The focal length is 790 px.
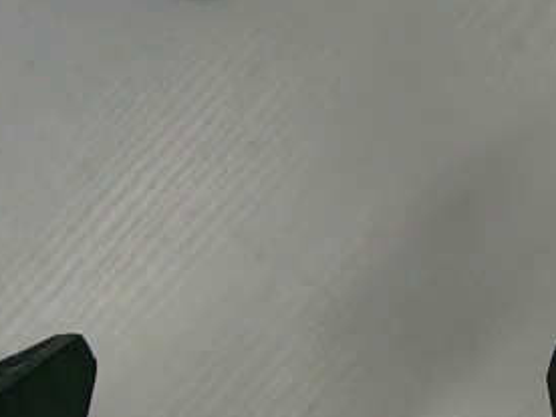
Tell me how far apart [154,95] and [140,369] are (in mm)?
90

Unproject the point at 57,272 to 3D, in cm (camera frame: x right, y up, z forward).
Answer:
(-7.2, -2.2, 26.7)

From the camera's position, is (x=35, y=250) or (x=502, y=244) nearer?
(x=502, y=244)

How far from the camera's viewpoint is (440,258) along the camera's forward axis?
0.247 meters

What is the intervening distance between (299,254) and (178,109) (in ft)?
0.197

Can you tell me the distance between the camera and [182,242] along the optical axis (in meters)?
0.260

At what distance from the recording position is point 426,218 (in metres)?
0.247

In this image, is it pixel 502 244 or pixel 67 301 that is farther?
pixel 67 301

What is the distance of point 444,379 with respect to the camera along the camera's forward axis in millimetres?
248

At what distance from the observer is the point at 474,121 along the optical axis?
0.797ft

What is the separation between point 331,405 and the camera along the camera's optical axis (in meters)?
0.255

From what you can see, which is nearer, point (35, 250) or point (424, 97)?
point (424, 97)

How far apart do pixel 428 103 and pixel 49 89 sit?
12.2cm

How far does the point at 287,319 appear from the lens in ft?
0.839

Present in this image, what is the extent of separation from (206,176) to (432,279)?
79 mm

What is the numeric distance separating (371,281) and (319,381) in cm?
3.8

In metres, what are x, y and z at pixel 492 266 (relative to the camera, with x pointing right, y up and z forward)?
(0.068, -0.018, 0.244)

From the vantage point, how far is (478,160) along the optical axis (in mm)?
243

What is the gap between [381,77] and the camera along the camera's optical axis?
24.7 centimetres

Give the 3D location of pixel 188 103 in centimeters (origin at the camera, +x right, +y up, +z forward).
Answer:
(-2.8, 3.3, 25.7)

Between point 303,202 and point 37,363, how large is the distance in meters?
0.135
